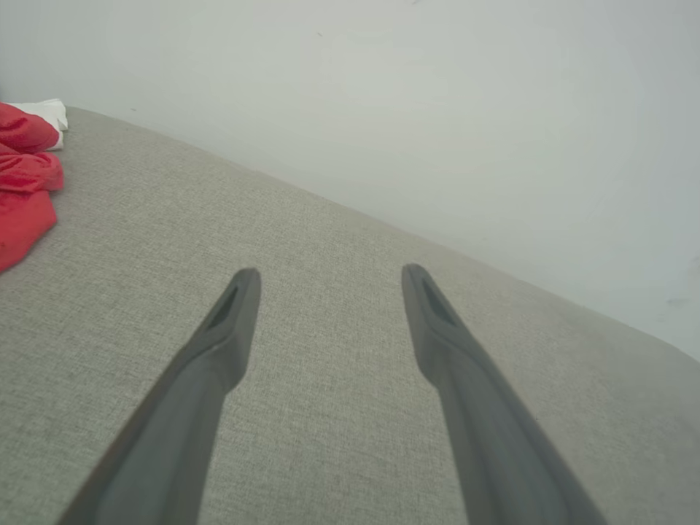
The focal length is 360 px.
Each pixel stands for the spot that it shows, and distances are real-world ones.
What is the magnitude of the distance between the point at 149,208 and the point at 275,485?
0.808 feet

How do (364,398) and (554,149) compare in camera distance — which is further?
(554,149)

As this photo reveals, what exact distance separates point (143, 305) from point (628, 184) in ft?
2.431

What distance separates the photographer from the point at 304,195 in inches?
17.77

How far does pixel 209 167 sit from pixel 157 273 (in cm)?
19.8

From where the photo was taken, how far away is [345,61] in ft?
1.764

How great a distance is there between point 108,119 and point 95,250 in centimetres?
26.2

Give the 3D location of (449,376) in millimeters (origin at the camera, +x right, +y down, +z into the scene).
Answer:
(20, 23, 74)

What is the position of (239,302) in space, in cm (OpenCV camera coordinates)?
(-2.7, 1.0, 8.8)

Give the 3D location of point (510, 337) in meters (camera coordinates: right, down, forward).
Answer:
(0.164, 0.077, 0.369)

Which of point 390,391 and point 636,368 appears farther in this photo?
point 636,368

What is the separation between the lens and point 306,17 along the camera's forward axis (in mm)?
508

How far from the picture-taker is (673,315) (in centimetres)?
75.5

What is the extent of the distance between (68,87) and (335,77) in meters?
0.481

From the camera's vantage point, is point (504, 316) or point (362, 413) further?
point (504, 316)

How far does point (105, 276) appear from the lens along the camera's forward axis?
0.784ft

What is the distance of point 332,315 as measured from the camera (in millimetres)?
293

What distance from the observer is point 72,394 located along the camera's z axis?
0.600ft

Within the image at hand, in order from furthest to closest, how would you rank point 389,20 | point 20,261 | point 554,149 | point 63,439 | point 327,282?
point 554,149 → point 389,20 → point 327,282 → point 20,261 → point 63,439

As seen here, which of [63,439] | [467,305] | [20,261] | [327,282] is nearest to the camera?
[63,439]

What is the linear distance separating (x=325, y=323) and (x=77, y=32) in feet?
2.153

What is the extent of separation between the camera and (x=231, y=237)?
0.320 m

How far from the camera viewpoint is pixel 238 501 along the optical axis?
0.587ft
